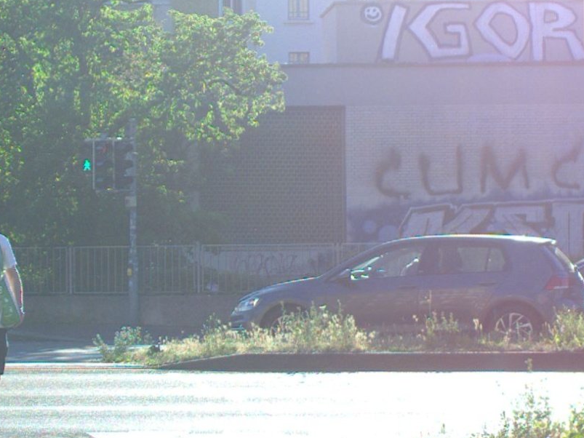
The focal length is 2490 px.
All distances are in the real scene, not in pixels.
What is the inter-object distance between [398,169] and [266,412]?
3191cm

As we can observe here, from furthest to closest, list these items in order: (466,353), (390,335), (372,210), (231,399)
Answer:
1. (372,210)
2. (390,335)
3. (466,353)
4. (231,399)

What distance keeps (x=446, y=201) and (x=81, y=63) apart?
37.1 ft

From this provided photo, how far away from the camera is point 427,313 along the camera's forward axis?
28686 mm

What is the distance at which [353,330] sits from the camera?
1032 inches

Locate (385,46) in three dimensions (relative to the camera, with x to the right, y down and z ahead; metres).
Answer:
(2.03, -3.70, 54.11)

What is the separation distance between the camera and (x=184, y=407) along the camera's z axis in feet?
70.4

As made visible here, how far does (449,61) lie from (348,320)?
84.6 feet

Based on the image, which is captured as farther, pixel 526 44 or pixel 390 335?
pixel 526 44

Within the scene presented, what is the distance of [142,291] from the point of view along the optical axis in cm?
4325

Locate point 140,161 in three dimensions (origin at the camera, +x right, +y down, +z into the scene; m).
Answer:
(-2.53, -0.96, 41.54)

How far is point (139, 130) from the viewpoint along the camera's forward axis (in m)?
45.1

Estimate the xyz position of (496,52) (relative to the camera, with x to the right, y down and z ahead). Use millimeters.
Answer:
(4427, -3576, 54253)

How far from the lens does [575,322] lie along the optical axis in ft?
92.7

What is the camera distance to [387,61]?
52494mm

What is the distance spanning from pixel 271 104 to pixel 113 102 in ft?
12.0

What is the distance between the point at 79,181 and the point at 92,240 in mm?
1501

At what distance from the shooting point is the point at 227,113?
5075cm

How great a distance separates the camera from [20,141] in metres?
44.8

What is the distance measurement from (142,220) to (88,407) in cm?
2181

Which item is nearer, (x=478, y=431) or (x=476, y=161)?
(x=478, y=431)

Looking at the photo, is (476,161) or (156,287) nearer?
(156,287)

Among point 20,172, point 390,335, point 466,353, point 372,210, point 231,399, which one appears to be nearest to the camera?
point 231,399
